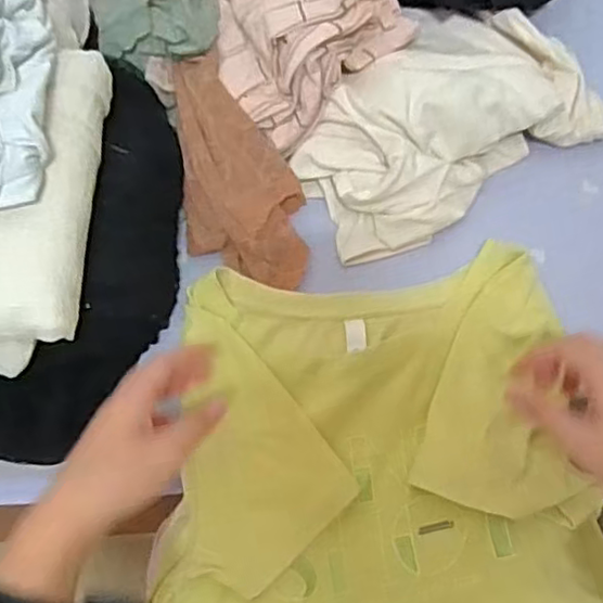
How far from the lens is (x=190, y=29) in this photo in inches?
23.24

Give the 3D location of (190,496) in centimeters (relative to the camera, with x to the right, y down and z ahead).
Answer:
(-8.0, 14.2, 48.4)

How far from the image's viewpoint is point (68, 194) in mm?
474

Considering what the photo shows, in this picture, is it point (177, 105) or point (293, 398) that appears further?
point (177, 105)

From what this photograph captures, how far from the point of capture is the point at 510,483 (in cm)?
47.9

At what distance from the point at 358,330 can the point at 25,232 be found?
0.243 meters

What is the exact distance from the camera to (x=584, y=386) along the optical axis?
410 millimetres

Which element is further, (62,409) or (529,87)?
(529,87)

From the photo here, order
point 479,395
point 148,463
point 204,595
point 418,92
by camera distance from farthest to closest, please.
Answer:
point 418,92 → point 479,395 → point 204,595 → point 148,463

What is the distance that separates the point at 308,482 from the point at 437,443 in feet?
0.336

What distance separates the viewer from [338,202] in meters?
0.596

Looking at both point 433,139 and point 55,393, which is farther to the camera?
point 433,139

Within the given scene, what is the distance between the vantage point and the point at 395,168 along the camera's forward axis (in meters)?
0.567

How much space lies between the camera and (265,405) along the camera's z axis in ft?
1.691

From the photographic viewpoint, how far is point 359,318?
21.49 inches

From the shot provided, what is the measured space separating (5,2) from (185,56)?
6.14 inches

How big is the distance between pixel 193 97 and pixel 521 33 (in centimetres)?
28.5

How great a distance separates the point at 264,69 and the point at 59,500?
14.59 inches

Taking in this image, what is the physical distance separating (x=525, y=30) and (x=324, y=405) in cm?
36.6

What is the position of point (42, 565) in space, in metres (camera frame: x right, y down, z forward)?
(-0.136, 0.139, 0.348)

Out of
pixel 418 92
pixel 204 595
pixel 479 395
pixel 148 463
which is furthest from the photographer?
pixel 418 92

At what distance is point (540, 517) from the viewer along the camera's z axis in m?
0.462

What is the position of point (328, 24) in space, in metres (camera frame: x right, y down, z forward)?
(0.022, -0.200, 0.558)
